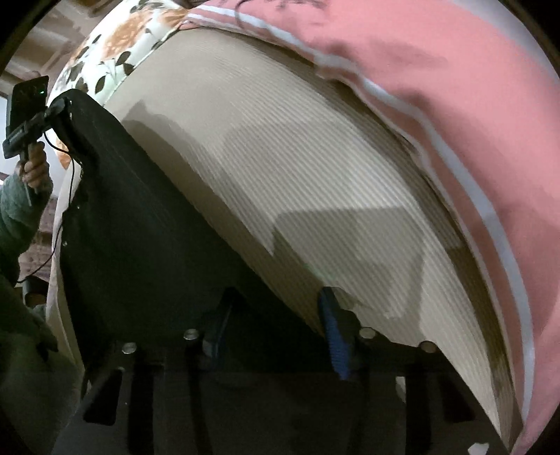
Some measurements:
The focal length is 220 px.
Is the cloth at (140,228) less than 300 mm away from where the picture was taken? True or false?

True

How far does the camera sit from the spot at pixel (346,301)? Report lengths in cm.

12.2 cm

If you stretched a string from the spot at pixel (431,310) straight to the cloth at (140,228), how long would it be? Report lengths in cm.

22.4 cm

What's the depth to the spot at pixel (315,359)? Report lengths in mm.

117 mm

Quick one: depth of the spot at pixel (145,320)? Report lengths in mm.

149 mm

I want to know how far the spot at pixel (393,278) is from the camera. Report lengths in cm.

11.5 cm

